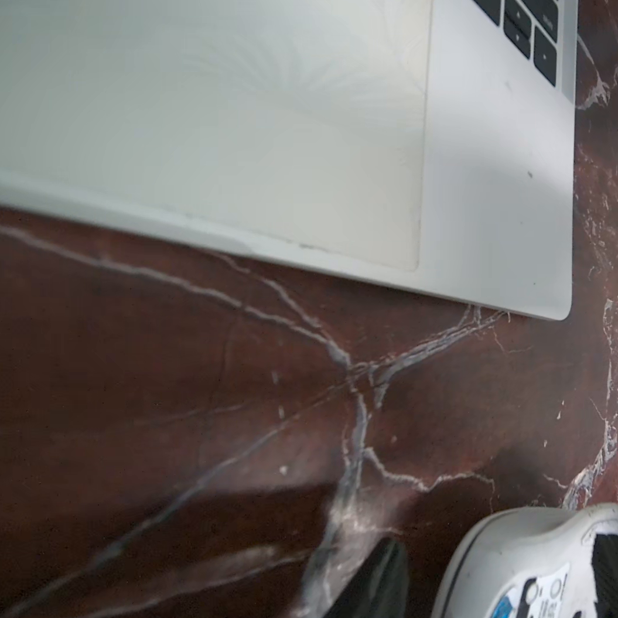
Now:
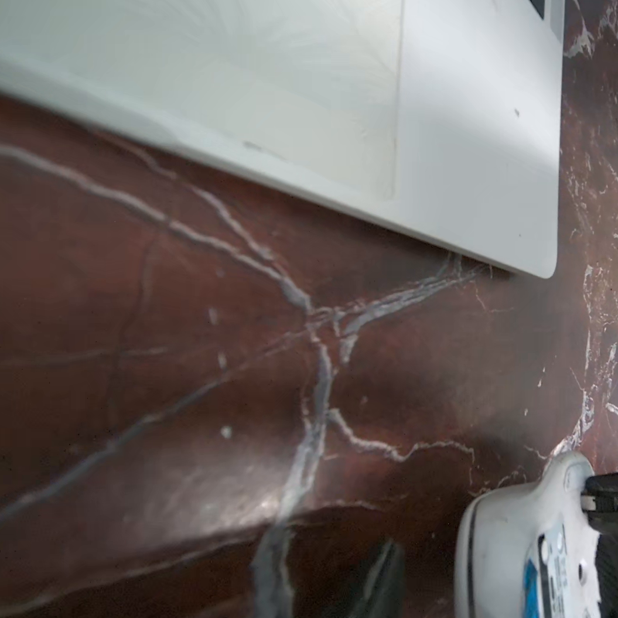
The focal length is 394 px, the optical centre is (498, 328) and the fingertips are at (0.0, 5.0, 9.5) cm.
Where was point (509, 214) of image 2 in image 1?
[523, 266]
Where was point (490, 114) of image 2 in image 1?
[503, 181]
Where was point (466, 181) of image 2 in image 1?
[482, 243]
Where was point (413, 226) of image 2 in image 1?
[435, 290]
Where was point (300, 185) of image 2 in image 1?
[342, 271]
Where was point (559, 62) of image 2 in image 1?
[572, 117]
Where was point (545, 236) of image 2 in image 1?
[559, 281]
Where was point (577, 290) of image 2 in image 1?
[597, 324]
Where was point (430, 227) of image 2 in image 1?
[450, 289]
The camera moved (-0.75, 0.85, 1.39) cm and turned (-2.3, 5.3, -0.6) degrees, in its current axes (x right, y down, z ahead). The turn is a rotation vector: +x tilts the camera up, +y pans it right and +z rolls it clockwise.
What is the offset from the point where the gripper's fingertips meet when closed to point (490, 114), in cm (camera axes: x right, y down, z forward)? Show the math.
Same point in image 1: (503, 181)
Lens distortion: small
With the camera's turn undone = (503, 181) rotated by (2.3, -5.3, 0.6) degrees = (468, 162)
Shift in y = 162 − 114 = 48 px
Pixels from centre = 162 − 328 = -166 px
Depth = (focal length × move down − pixels from centre × move ahead) ÷ shift = (394 × 0.85 − (-166) × 1.39) ÷ 48 = (334.9 − (-230.74)) ÷ 48 = 565.64 ÷ 48 = 11.8 cm
Right of the camera ≈ -0.3 cm
Down from the camera ≈ -6.0 cm
From the fingertips = (right, down, depth) − fingertips = (-0.3, -6.0, 11.8) − (0.0, 5.0, 9.5) = (-0.3, -11.0, 2.3) cm
Between the fingers? no
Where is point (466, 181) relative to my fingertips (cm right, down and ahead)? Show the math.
Same point in image 1: (482, 243)
Lens distortion: small
With the camera's turn undone = (482, 243) rotated by (2.3, -5.3, 0.6) degrees = (446, 225)
Shift in y = 225 − 181 = 44 px
Pixels from centre = 225 − 328 = -103 px
Depth = (focal length × move down − pixels from centre × move ahead) ÷ shift = (394 × 0.85 − (-103) × 1.39) ÷ 44 = (334.9 − (-143.17)) ÷ 44 = 478.07 ÷ 44 = 10.9 cm
Right of the camera ≈ -0.9 cm
Down from the camera ≈ -3.8 cm
From the fingertips = (right, down, depth) − fingertips = (-0.9, -3.8, 10.9) − (0.0, 5.0, 9.5) = (-0.9, -8.8, 1.4) cm
Between the fingers? no
